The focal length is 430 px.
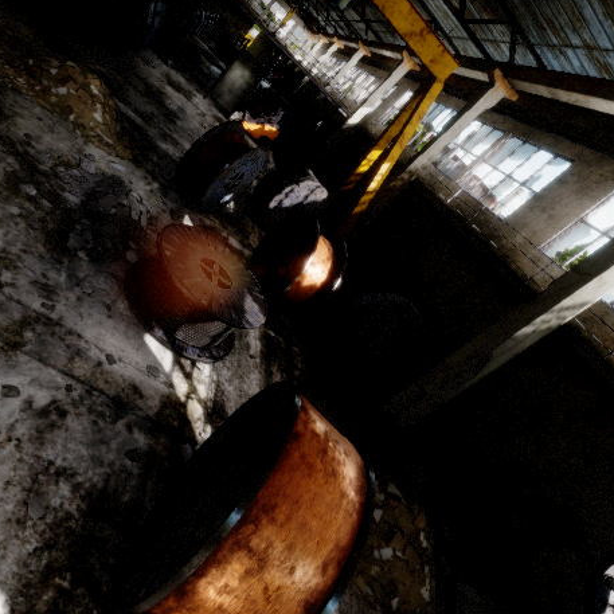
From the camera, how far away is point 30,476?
11.8ft

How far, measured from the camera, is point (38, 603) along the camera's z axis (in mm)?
3146

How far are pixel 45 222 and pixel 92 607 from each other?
4612 millimetres

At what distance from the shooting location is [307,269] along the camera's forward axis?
27.1ft

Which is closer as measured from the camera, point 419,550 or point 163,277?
point 163,277

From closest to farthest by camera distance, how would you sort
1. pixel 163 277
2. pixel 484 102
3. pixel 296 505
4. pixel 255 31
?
pixel 296 505, pixel 163 277, pixel 484 102, pixel 255 31

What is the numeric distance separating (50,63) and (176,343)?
6.70m

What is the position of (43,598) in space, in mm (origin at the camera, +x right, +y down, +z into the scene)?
(-1946, 2123, 3189)

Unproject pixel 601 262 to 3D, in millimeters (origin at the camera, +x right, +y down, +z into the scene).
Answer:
(4850, -779, 7561)

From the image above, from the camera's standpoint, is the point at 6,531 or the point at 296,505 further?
the point at 6,531

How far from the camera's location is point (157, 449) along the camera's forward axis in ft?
15.7

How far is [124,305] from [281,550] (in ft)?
13.5

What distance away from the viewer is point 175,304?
589 cm

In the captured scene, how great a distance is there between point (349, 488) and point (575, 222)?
12.0 m

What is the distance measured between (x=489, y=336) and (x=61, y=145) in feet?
28.2

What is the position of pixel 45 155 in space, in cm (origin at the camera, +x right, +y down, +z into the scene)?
(-439, -253, 664)

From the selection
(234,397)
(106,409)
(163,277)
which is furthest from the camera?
(234,397)

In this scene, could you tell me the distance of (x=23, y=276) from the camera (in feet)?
15.8

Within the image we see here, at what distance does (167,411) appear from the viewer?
5.22m

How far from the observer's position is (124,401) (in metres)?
4.82

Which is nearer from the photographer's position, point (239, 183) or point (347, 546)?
point (347, 546)

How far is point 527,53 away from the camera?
49.4 feet

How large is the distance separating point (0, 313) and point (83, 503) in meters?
2.12
